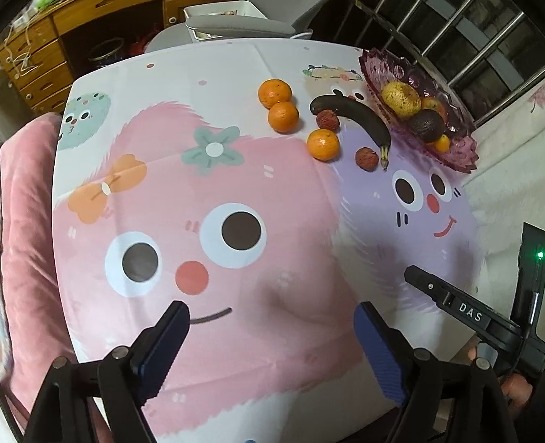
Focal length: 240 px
**Question:** What's the distance to the dark banana seen at (x=359, y=117) from the camera position? Answer in centimetres. Round it.
**Answer:** 32

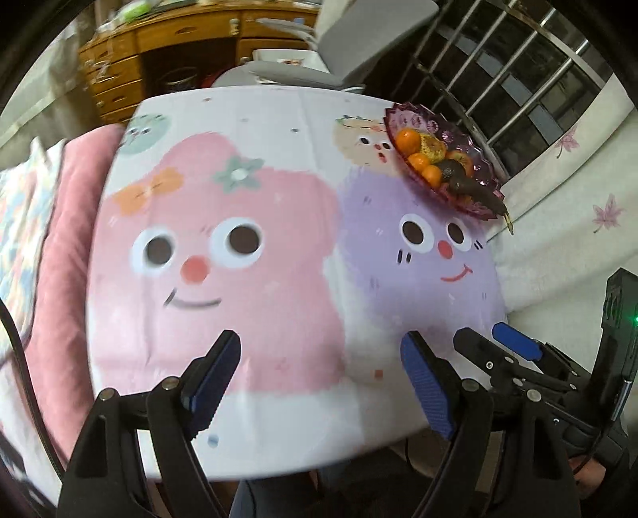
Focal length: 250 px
**Question:** What's the distance to the dark banana seen at (x=474, y=191) from the camera position? Answer in centimetres. Round it.
**Answer:** 33

